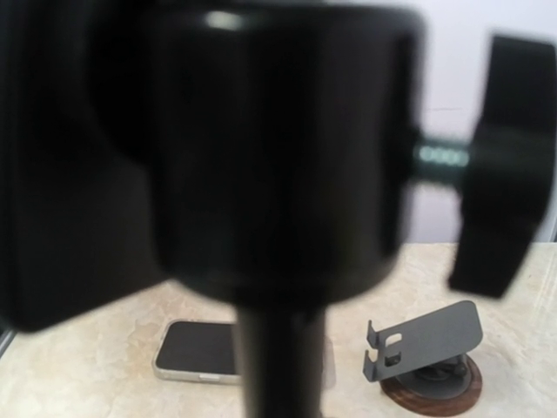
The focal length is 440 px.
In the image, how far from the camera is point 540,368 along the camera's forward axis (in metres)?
0.367

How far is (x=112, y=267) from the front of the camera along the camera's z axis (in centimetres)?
7.1

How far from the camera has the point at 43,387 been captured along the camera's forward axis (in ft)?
1.117

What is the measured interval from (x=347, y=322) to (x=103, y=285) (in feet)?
1.293

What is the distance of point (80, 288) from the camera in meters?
0.068

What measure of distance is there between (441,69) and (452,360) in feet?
1.212

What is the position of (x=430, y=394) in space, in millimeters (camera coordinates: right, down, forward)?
(127, 150, 335)

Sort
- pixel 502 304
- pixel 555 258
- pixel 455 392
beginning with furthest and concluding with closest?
1. pixel 555 258
2. pixel 502 304
3. pixel 455 392

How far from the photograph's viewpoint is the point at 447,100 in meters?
0.559

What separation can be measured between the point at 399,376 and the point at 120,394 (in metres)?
0.233

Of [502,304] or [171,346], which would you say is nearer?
[171,346]

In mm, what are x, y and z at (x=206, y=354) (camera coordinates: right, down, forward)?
(-59, 127, 377)

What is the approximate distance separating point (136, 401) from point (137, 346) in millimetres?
69

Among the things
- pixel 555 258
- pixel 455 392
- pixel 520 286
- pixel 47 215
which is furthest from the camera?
pixel 555 258

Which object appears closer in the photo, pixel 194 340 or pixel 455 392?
pixel 455 392

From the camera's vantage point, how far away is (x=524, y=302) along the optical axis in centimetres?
46.3

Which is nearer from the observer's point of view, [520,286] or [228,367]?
[228,367]

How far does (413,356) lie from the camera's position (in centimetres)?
34.0

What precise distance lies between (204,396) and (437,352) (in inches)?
7.52

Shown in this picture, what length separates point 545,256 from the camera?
1.829ft

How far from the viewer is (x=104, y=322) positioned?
1.395 ft

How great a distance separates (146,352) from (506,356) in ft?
1.118

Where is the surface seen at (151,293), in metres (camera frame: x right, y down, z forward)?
(-0.135, 0.093, 0.476)
